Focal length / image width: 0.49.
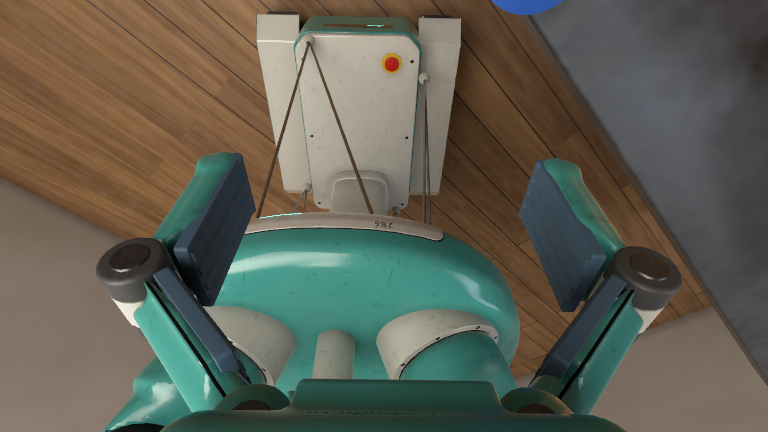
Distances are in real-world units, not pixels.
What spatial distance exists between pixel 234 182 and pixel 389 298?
37.4 cm

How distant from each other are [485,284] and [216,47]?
1.035 m

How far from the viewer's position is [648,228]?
1579 millimetres

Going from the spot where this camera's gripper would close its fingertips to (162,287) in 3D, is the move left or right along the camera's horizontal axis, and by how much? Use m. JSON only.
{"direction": "left", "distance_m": 0.051}

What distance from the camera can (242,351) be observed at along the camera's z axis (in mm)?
468

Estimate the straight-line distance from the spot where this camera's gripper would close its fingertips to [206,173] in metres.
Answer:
0.058

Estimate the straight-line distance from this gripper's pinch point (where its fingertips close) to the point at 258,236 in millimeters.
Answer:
358

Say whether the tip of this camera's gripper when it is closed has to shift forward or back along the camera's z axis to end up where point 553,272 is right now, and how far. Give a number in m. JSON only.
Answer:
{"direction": "back", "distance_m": 0.020}

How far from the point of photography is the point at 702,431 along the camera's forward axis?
1703mm

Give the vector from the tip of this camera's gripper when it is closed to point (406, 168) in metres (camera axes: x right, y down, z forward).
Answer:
(0.063, -0.126, 0.982)

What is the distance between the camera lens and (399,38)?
2.895 ft

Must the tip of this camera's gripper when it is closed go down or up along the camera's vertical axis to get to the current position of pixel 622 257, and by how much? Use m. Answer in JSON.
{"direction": "down", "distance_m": 0.021}

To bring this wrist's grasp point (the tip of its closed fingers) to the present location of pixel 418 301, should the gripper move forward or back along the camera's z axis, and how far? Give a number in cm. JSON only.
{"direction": "forward", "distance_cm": 33.8}

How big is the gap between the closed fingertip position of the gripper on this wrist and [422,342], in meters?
0.364

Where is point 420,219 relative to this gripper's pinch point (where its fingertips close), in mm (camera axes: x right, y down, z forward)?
(143, 25, 1407)

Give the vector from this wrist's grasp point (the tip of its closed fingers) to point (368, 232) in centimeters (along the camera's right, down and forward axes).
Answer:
(-2.0, 3.1, 32.3)

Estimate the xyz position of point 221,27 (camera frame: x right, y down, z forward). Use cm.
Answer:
(-44.8, -52.0, 107.0)

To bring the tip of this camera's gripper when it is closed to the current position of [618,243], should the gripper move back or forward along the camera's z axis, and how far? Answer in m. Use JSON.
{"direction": "back", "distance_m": 0.037}

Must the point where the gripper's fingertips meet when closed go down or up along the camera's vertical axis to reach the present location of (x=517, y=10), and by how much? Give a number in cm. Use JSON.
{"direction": "up", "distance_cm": 17.7}

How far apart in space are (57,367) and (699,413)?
2543 mm
